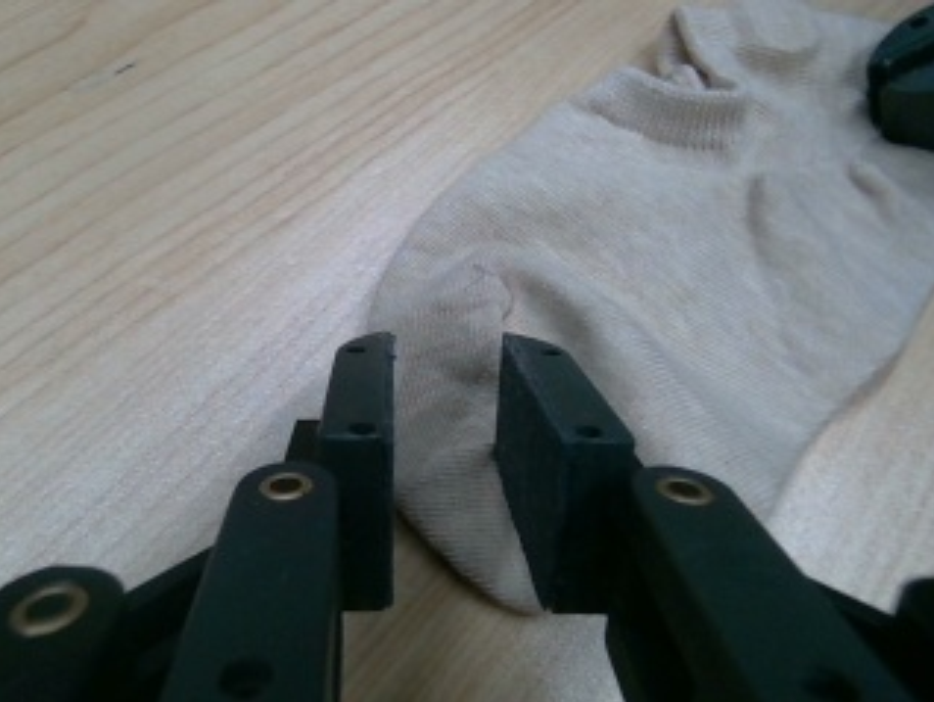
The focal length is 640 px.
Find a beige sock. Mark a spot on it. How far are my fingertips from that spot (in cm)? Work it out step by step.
Where the fingertips would meet: pixel (439, 395), depth ≈ 11.4 cm
Beige sock: pixel (697, 233), depth ≈ 14.0 cm
Forward = object depth − fingertip depth = 14.0 − 11.4 = 2.6 cm
Right of the fingertips ≈ 5.9 cm
Down from the fingertips ≈ -3.4 cm
Straight-line distance = √(forward² + right² + down²) = √(2.6² + 5.9² + (-3.4)²) = 7.3 cm
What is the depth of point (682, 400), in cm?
10.1
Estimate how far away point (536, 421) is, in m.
0.081
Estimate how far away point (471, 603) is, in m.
0.106
